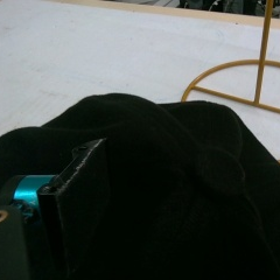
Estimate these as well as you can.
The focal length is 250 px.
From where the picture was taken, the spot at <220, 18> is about four hundred millimetres away.
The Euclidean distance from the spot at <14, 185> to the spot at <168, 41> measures three hundred forty-eight millimetres.
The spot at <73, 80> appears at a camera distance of three hundred sixty millimetres.
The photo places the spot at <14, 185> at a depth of eighty-one millimetres.
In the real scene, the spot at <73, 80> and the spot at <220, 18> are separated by two hundred fifty-two millimetres, point to point.
